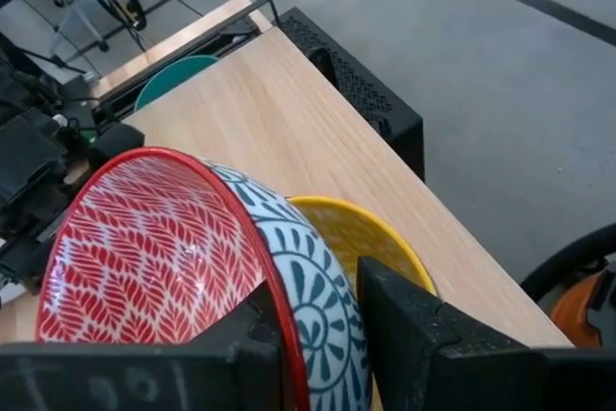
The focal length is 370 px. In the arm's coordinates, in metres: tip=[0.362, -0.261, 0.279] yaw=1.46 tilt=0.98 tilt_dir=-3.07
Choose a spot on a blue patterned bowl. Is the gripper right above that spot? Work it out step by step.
Blue patterned bowl: pixel (311, 287)
Spot straight below the gripper: (376, 361)
Error right in the image: about 0.000 m
Error up in the image: about -0.016 m (measured parallel to the ground, though from here the point appears above the landing spot)
Image right, in the arm's axes = (cos(yaw), sin(yaw)) = (cos(1.46), sin(1.46)) = (0.111, 0.994)
Image up, in the arm's axes = (-sin(yaw), cos(yaw)) = (-0.994, 0.111)
Move = error right * image right + error up * image up = 0.000 * (0.111, 0.994) + (-0.016) * (-0.994, 0.111) = (0.016, -0.002) m
Target = tip + move = (0.362, -0.261) + (0.016, -0.002) = (0.378, -0.263) m
Length of the move = sqrt(0.016^2 + (-0.002)^2) = 0.016 m
Lined up (within 0.02 m)? 0.016 < 0.02, so yes
